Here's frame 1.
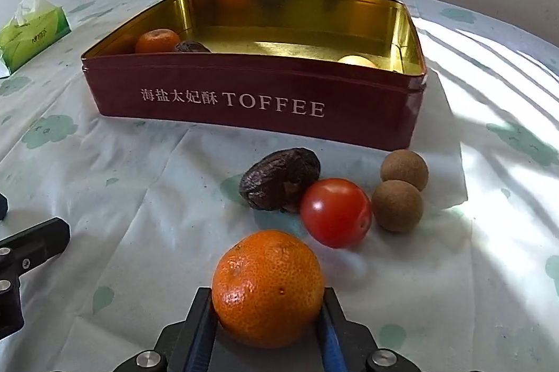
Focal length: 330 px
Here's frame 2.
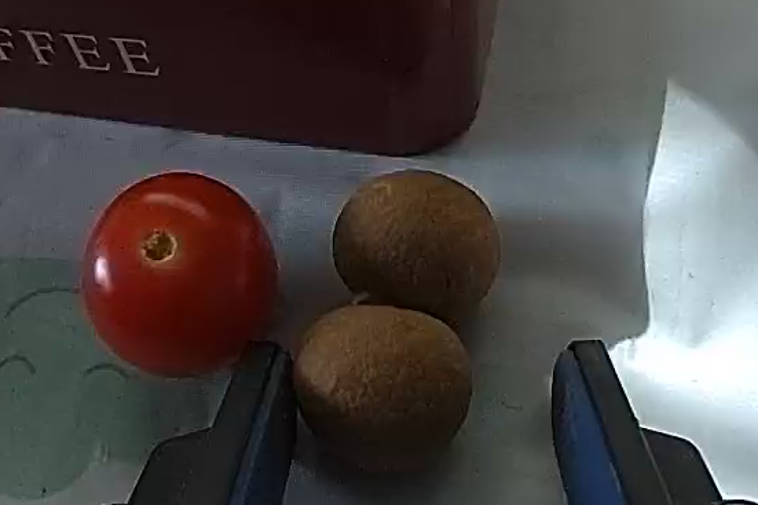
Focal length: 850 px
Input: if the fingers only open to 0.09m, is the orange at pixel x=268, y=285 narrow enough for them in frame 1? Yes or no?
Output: Yes.
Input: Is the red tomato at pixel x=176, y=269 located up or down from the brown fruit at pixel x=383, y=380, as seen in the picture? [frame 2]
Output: up
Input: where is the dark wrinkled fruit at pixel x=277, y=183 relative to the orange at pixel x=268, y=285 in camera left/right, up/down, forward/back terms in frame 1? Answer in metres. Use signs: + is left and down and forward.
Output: -0.004, -0.034, 0.037
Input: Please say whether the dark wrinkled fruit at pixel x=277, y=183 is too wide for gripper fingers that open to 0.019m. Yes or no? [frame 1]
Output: Yes.
